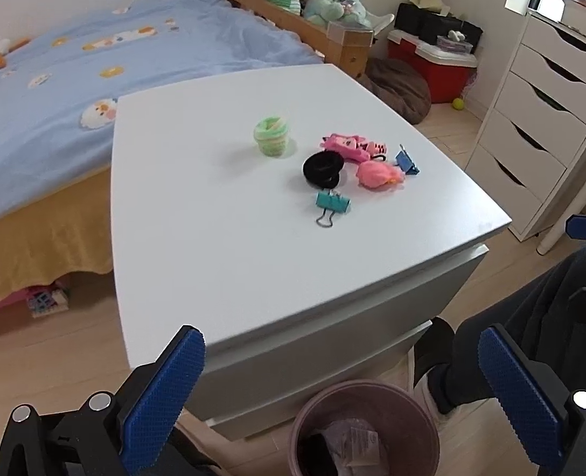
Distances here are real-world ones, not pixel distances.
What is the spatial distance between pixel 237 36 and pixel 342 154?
65.4 cm

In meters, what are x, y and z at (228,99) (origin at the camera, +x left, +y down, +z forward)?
(0.087, -0.174, 0.391)

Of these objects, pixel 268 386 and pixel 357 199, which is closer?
pixel 357 199

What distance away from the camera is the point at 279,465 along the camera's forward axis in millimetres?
519

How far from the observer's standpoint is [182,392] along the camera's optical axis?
0.092m

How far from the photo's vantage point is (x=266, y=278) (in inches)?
8.80

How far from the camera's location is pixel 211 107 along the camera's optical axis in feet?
1.229

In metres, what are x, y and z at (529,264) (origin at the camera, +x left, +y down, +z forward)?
(-0.758, 0.088, 0.874)

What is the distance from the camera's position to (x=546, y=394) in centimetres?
5.8

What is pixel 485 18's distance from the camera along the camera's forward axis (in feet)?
3.970

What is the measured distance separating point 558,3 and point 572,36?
996 mm

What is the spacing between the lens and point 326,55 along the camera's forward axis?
55.4cm

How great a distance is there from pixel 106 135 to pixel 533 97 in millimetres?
1065

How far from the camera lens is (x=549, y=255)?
90.2 cm

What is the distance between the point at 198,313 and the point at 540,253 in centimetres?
114.1

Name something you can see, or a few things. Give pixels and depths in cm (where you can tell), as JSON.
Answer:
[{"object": "bed", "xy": [16, 89]}, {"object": "blue clip", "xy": [407, 162], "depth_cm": 30.6}, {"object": "green cup", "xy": [272, 136], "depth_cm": 28.9}, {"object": "black hair tie", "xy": [323, 170]}, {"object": "teal binder clip", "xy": [332, 205], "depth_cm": 26.6}, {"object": "mauve trash bin", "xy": [364, 448], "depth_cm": 50.1}]

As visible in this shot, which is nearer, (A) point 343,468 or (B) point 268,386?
(B) point 268,386

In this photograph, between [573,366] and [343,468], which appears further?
[343,468]
